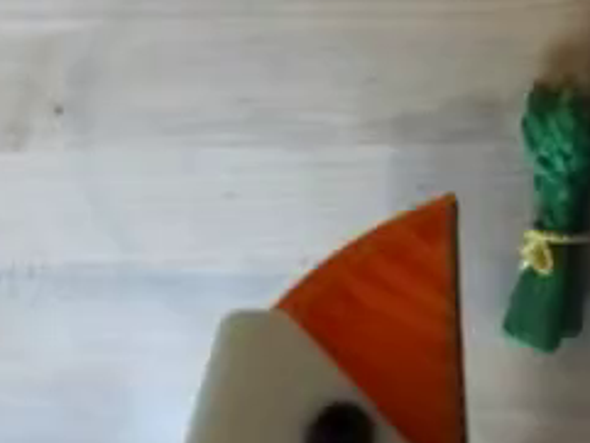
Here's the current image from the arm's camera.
I need the actual distance from the point at [265, 86] to the point at [182, 167], not the on-screen one.
A: 0.023 m
B: 0.047 m
C: 0.012 m
D: 0.006 m
=> B
What's the range from the camera to the point at [155, 243]?
A: 0.089 m
B: 0.231 m
C: 0.143 m
D: 0.372 m
=> D
Tell me the distance from the viewpoint to the point at [231, 280].
A: 0.771 m
B: 0.174 m
C: 0.366 m
D: 0.083 m
=> C
Say whether the point at [309, 243] is located less than 0.82 m from the camera that shot this.
A: Yes
B: No
=> A
